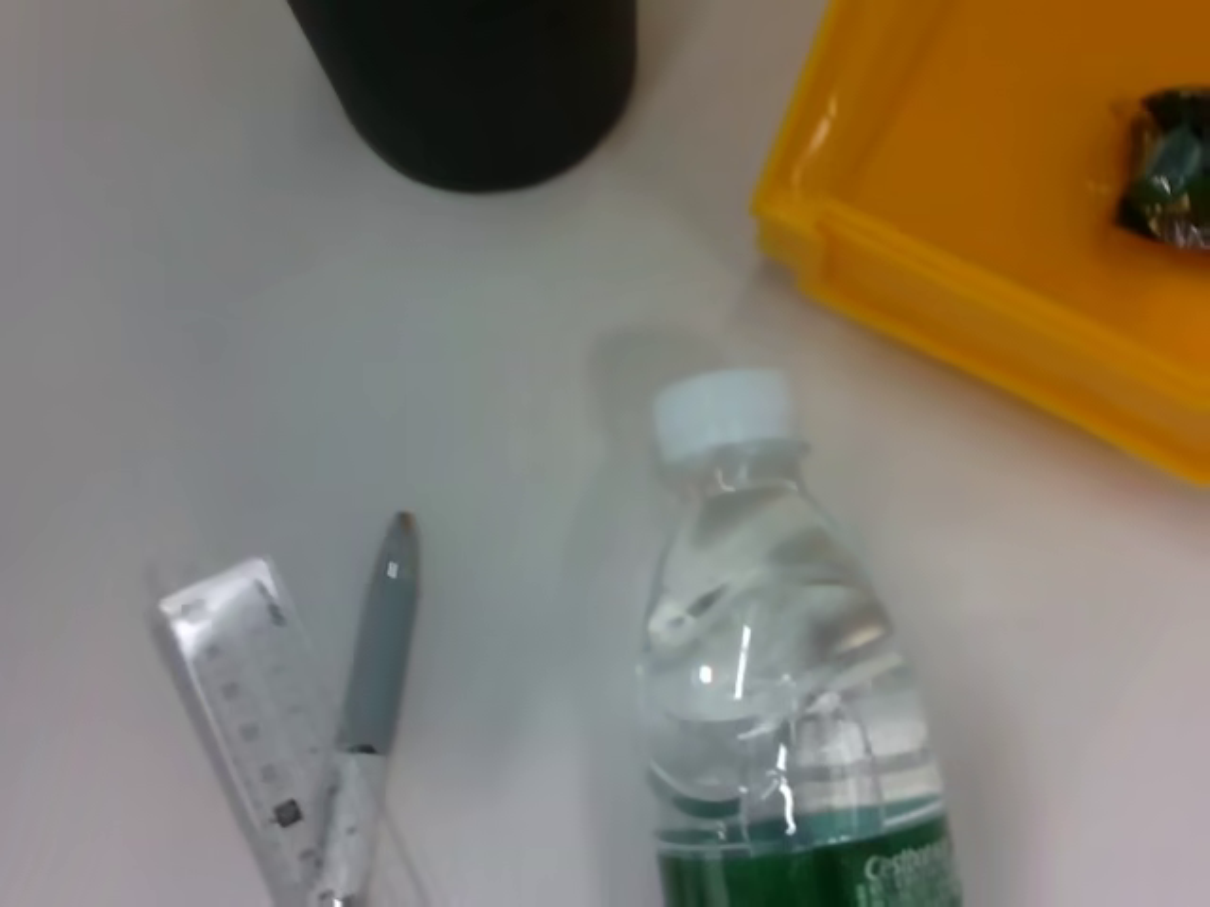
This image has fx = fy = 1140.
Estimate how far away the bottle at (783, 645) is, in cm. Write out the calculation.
Physical size ≈ 5.0 cm
Edges: (640, 663), (891, 632)
Size in pixels = √((891 - 640)² + (663 - 632)²) = 253 px
Depth = focal length × physical size / size in pixels = 1140 × 5.0 / 253 = 22.5 cm
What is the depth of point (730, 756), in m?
0.211
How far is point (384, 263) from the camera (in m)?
0.290
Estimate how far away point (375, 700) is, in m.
0.261
